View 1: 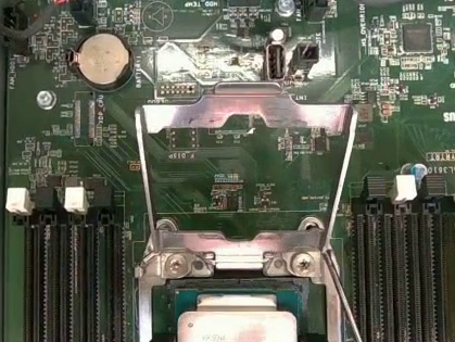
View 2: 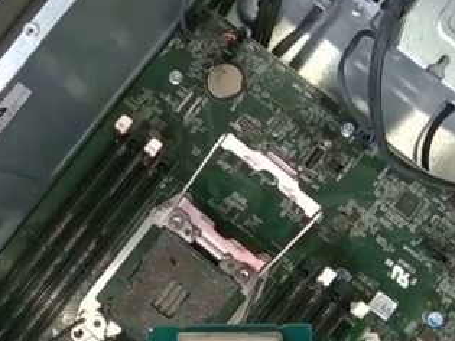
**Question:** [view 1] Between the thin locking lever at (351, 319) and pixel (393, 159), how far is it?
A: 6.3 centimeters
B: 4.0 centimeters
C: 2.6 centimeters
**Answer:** A

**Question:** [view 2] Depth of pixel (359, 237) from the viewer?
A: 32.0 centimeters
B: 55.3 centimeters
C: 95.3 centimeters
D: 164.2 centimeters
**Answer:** A

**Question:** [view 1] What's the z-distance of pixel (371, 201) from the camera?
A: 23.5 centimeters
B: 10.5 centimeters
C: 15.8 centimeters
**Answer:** C

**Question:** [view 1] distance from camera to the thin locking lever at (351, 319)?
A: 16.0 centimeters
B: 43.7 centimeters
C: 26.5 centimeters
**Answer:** A

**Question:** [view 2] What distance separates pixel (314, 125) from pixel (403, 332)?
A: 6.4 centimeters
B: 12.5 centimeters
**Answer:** B

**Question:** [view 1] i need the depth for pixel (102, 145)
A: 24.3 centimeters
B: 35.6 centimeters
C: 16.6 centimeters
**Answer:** C

